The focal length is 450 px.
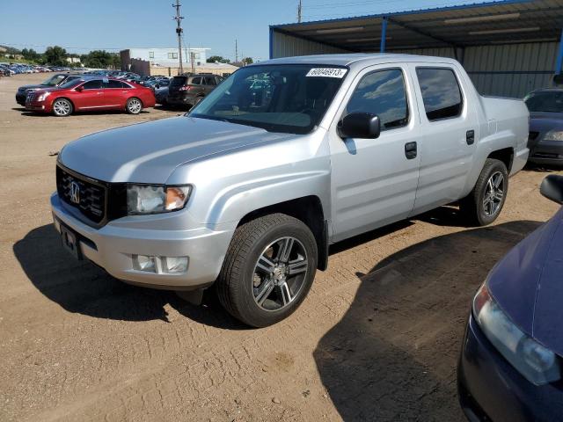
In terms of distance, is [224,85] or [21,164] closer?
[224,85]

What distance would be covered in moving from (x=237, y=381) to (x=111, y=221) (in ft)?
3.97

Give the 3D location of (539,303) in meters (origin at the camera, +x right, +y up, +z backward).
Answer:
(1.02, -0.37, -1.78)

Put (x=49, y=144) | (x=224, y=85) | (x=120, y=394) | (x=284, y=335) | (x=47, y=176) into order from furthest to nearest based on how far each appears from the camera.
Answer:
(x=49, y=144) > (x=47, y=176) > (x=224, y=85) > (x=284, y=335) > (x=120, y=394)

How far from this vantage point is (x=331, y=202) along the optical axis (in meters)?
3.34

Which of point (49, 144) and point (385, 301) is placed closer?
point (385, 301)

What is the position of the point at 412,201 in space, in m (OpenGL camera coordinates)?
(1.19, 0.08, -4.12)

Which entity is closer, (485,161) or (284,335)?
(284,335)

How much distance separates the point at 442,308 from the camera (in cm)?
348

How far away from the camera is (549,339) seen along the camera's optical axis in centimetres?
163

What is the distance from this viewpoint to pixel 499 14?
16.3 m

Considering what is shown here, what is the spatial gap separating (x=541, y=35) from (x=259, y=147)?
22.3m

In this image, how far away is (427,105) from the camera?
4.12m

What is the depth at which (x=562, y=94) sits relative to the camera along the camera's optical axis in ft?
31.3

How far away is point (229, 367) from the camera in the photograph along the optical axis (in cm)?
276

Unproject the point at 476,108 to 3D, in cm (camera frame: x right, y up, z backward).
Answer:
(202, 106, -469)

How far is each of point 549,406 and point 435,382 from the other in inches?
45.9

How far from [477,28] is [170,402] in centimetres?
2099

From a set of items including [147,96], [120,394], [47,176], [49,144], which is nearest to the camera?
[120,394]

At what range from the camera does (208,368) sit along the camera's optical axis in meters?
2.75

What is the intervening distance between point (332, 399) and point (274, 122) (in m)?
2.02

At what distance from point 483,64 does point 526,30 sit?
16.5ft

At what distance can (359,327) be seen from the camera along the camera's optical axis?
3.19 meters
